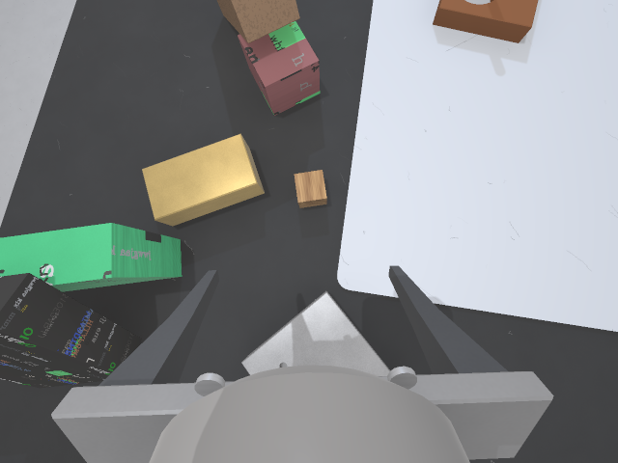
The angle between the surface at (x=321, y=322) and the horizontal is 0 degrees.
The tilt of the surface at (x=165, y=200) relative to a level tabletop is 0 degrees.
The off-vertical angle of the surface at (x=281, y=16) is 28 degrees.
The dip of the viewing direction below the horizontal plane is 80 degrees.
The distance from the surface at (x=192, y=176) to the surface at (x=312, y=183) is 9.2 cm.
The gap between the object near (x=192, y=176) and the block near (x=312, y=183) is 2.8 cm.
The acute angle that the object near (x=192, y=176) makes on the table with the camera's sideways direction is 19 degrees.
